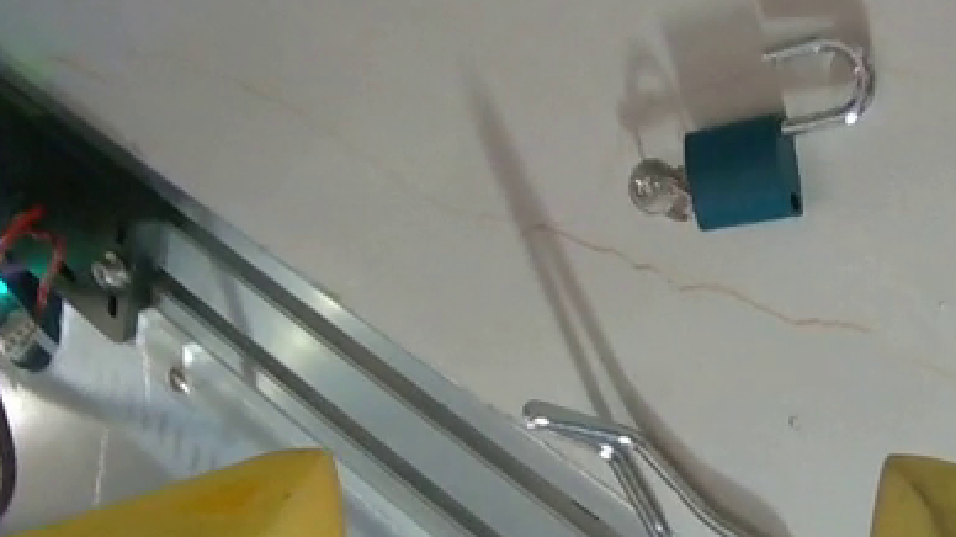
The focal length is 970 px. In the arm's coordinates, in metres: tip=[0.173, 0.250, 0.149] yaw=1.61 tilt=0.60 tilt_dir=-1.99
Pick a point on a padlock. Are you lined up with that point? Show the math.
Padlock: at (747, 171)
Spot straight below the gripper: (943, 192)
Gap right in the picture ≈ -0.042 m
Gap up in the picture ≈ 0.002 m
Picture right, in the arm's axes = (cos(yaw), sin(yaw)) = (cos(1.61), sin(1.61)) = (-0.039, 0.999)
Picture up, in the arm's axes = (-sin(yaw), cos(yaw)) = (-0.999, -0.039)
Move = gap right · picture right + gap up · picture up = -0.042 · (-0.039, 0.999) + 0.002 · (-0.999, -0.039) = (0.000, -0.042) m
Goal = tip + move = (0.173, 0.250) + (0.000, -0.042) = (0.173, 0.208) m
Length of the move = √(0.000² + (-0.042)²) = 0.042 m
Lined up (within 0.02 m)? 0.042 ≥ 0.02, so no
